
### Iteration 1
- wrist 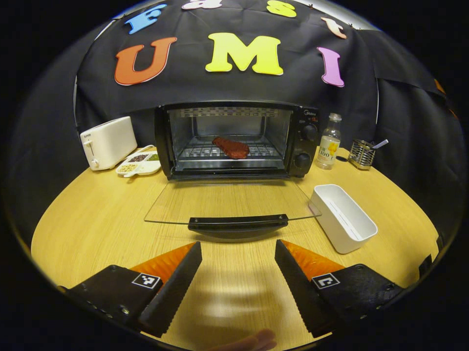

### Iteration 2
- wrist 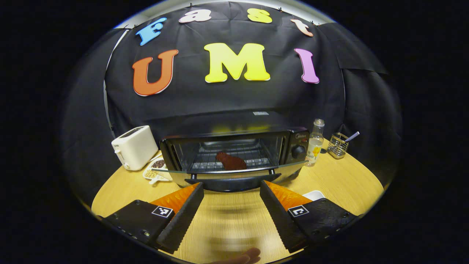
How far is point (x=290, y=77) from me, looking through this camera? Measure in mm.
About 504 millimetres.
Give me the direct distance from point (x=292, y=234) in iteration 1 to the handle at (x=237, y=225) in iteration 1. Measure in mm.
About 92 millimetres.
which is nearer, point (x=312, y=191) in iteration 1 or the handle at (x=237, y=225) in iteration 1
The handle at (x=237, y=225) in iteration 1.
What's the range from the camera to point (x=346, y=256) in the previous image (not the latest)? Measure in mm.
About 156 millimetres.
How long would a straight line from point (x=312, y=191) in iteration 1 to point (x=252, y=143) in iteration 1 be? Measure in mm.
About 243 millimetres.
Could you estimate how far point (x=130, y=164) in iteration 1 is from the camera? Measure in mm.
About 386 millimetres.
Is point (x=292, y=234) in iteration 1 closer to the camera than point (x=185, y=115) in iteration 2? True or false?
True.
